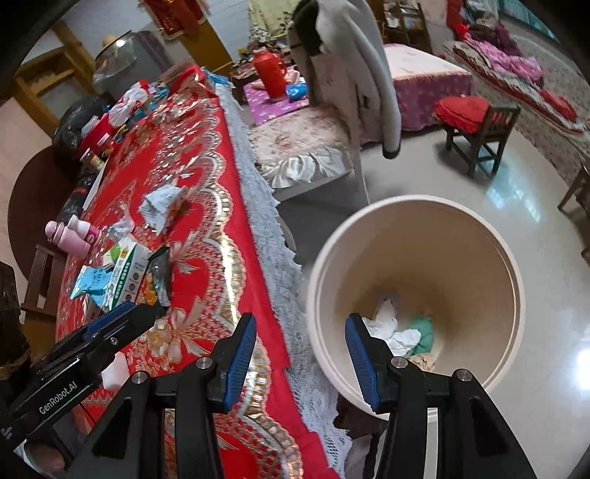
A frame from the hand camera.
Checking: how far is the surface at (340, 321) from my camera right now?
I'd estimate 35.6cm.
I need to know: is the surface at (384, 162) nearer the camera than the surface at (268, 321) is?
no
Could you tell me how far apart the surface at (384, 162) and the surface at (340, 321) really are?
It comes to 115.1cm.
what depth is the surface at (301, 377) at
23.2cm from the camera.
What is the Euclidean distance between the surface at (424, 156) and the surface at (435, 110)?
Roughly 31.6cm.
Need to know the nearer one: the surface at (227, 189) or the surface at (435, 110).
The surface at (227, 189), I think.
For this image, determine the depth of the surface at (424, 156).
Looks like 111.1cm.
